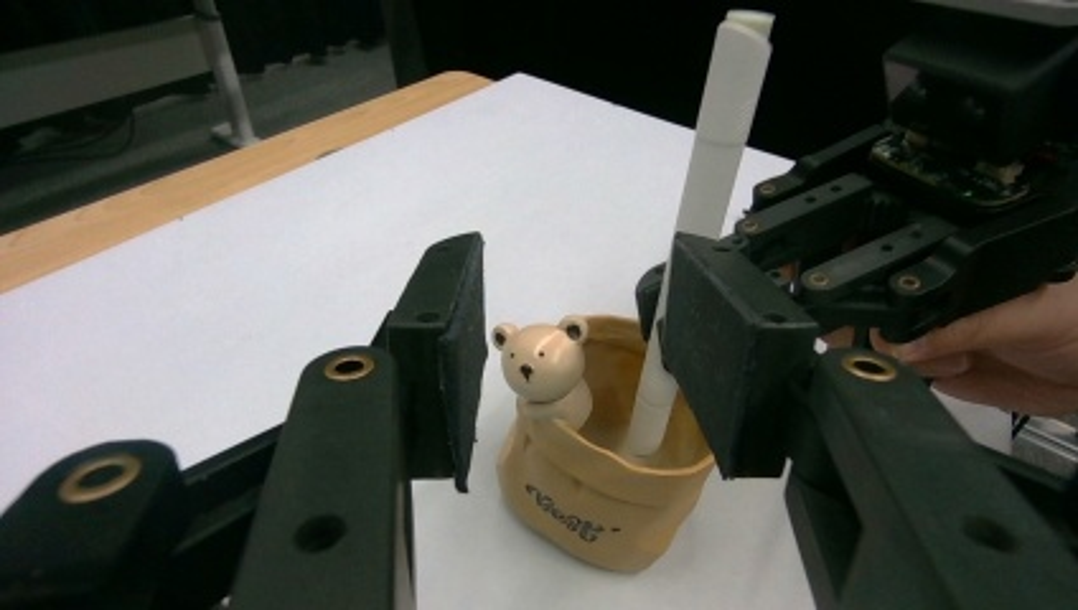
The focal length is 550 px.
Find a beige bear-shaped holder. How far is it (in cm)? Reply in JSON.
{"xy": [603, 501], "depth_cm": 19.0}
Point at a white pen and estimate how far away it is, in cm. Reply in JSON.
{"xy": [713, 169], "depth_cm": 15.0}
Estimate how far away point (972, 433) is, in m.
0.288
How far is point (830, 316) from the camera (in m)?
0.162
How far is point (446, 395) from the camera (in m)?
0.082
